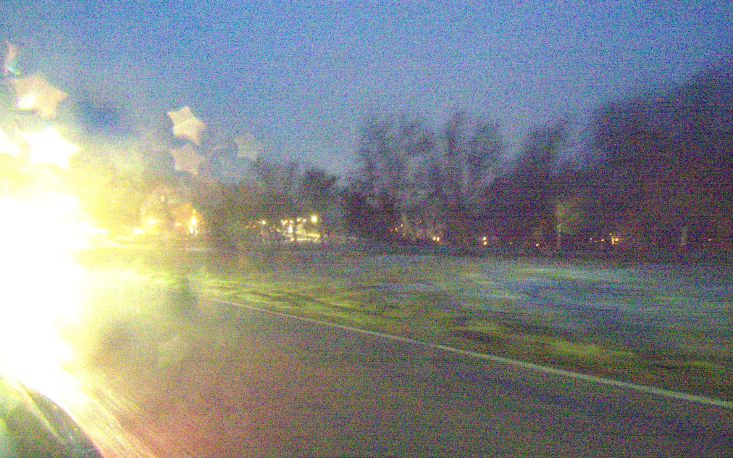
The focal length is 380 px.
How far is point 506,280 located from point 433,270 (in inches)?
92.2

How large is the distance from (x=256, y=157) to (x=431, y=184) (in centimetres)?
1788

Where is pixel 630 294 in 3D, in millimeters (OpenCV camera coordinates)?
(5284, 1278, 7469)

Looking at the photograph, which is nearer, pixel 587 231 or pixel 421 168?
pixel 421 168

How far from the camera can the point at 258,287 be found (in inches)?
408

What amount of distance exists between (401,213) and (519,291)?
18074 mm

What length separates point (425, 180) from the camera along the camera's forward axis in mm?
30510

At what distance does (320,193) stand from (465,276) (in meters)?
26.4

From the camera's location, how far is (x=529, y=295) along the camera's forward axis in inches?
303

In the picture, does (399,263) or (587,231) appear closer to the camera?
(399,263)

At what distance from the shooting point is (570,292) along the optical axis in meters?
7.83

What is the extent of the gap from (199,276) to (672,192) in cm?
2528

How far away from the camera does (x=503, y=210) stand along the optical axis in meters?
26.5

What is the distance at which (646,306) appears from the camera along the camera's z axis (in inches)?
250

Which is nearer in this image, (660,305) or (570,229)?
(660,305)

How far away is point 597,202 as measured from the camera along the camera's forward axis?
3598cm

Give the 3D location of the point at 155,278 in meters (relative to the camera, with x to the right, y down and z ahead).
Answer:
(-7.21, 1.74, 13.35)

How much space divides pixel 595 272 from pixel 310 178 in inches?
1124

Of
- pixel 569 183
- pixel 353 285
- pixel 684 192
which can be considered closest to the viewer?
pixel 353 285

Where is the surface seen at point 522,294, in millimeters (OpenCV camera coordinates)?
(3214, 1302, 7582)

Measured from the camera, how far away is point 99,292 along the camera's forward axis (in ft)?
34.8

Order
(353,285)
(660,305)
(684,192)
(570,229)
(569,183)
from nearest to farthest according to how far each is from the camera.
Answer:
(660,305)
(353,285)
(684,192)
(569,183)
(570,229)

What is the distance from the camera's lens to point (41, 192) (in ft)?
256
